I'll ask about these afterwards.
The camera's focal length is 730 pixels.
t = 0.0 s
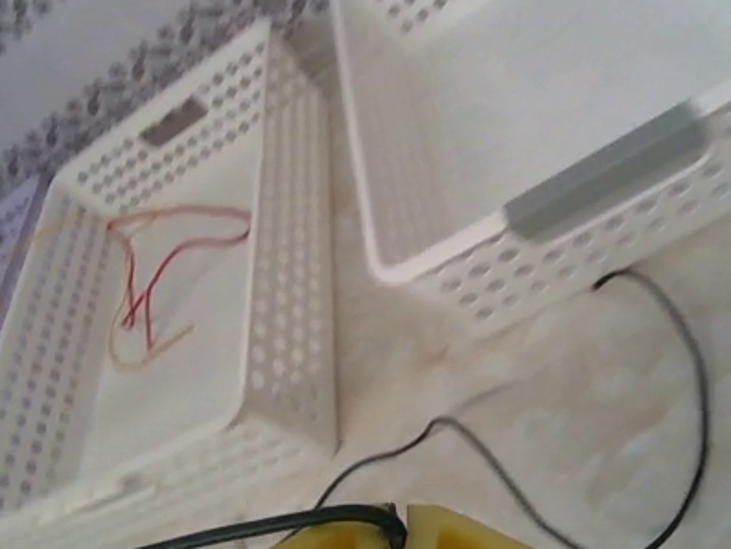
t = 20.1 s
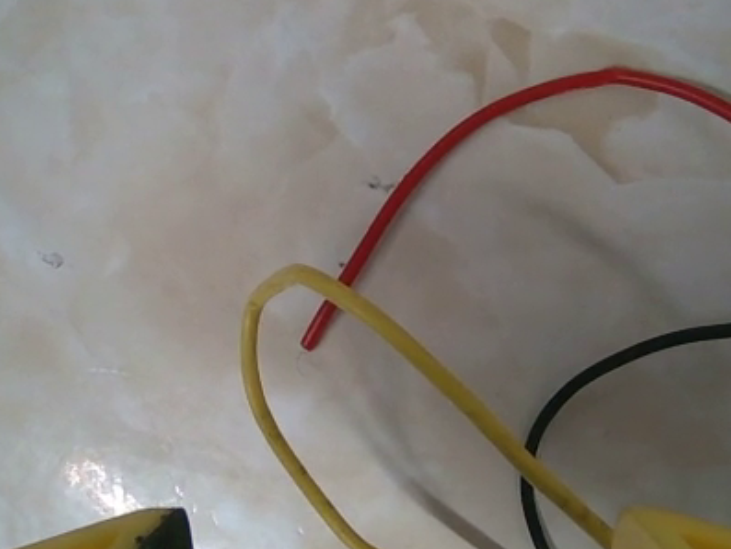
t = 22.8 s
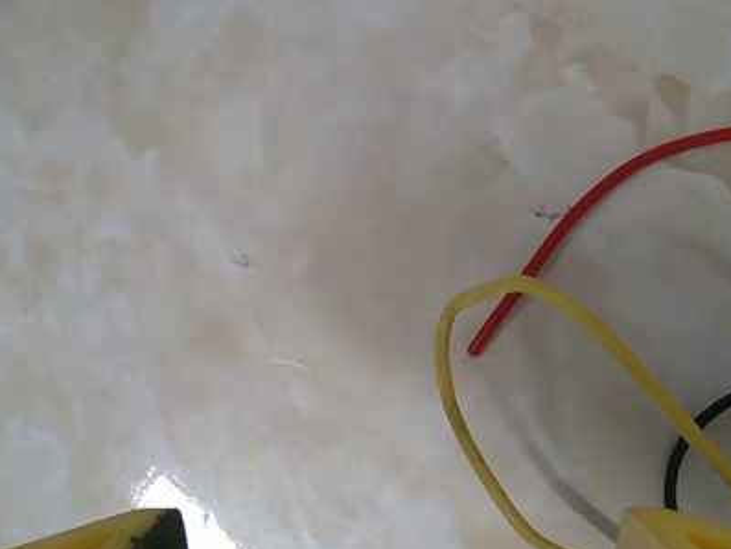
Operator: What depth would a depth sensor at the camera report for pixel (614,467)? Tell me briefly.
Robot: Close to 16.7 cm.
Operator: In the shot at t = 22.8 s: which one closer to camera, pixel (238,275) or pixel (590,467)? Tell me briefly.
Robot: Pixel (590,467) is nearer the lens.
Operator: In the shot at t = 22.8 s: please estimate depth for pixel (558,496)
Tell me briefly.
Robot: Depth: 16.9 cm.
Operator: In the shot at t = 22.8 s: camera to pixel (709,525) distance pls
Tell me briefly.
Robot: 8.2 cm.
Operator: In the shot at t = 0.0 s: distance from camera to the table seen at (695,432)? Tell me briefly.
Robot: I'd say 27.9 cm.
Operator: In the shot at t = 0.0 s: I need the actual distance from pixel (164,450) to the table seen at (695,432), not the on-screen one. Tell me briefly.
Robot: I get 23.5 cm.
